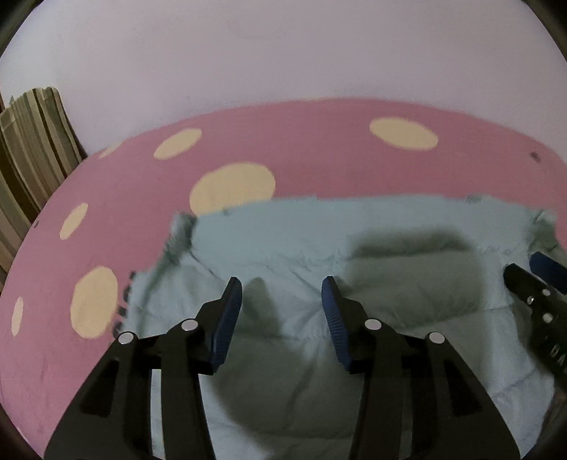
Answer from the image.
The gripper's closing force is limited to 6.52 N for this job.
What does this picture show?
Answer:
A rumpled pale grey-green cloth lies on a pink surface with cream spots, with black gripper parts in front of it and a pale wall behind.
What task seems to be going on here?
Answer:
A gripper seems to be handling or arranging a piece of fabric.
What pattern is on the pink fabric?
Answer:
It has cream-coloured round spots.
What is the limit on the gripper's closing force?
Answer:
The closing force is limited to 6.52 N.
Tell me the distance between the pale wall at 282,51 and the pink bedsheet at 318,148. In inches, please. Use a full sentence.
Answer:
A straight line from the pale wall at 282,51 to the pink bedsheet at 318,148 would be 10.2 in long.
